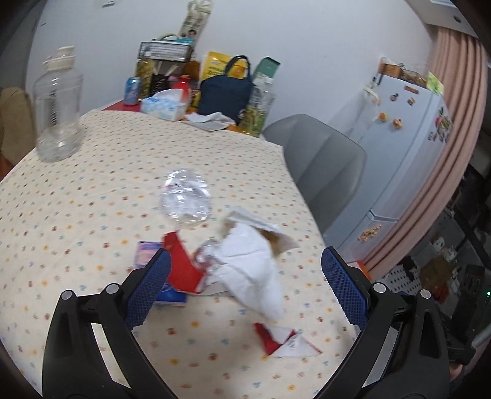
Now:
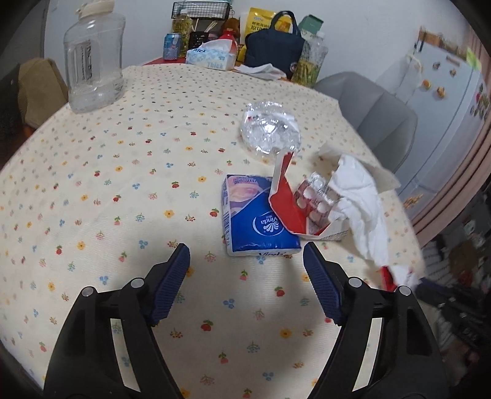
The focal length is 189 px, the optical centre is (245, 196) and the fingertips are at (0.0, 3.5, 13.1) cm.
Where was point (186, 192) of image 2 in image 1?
[112, 252]
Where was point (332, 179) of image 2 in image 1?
[217, 247]
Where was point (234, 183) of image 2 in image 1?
[142, 249]
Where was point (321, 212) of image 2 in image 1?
[209, 274]
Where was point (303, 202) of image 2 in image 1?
[199, 264]
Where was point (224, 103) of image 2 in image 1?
[159, 164]
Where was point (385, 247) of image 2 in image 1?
[280, 303]
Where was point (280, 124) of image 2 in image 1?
[194, 192]
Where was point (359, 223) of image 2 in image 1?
[241, 285]
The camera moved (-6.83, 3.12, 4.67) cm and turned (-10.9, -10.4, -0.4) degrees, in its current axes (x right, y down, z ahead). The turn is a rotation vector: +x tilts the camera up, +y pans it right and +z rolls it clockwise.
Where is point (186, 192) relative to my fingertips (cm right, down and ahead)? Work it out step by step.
In image 1: (112, 252)
Lens distortion: too large to triangulate
Depth by eye ~ 16.0 cm
Right of the camera = (x - centre x) * depth / focal length = (186 - 245) * 16.0 / 189 = -5.0 cm
Down from the camera = (y - centre y) * depth / focal length = (192 - 196) * 16.0 / 189 = -0.3 cm
From the fingertips = (right, down, depth) - fingertips = (-5.0, -0.3, 16.0) - (0.0, 3.5, 13.1) = (-5.0, -3.8, 2.9) cm
Between the fingers? no
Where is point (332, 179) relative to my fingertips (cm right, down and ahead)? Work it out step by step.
In image 1: (217, 247)
Lens distortion: too large to triangulate
Depth by eye ~ 15.0 cm
Right of the camera ~ 7.5 cm
Down from the camera ~ -1.5 cm
From the fingertips = (right, down, depth) - fingertips = (7.5, -1.5, 15.0) - (0.0, 3.5, 13.1) = (7.5, -5.0, 1.9) cm
Between the fingers? no
